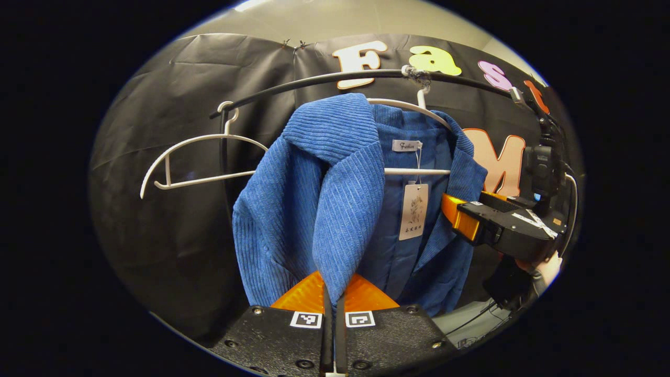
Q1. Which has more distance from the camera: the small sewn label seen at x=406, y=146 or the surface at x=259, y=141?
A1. That would be the surface at x=259, y=141.

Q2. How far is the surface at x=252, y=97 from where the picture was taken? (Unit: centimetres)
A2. Looks like 24.4 centimetres.

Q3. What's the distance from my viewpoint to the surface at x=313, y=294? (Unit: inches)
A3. The depth is 3.5 inches.

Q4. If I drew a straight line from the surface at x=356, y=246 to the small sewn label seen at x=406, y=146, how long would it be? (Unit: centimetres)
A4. Straight line: 15.0 centimetres.

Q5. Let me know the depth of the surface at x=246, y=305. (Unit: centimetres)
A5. The depth is 50.3 centimetres.

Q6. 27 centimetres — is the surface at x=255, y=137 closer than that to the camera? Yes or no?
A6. no

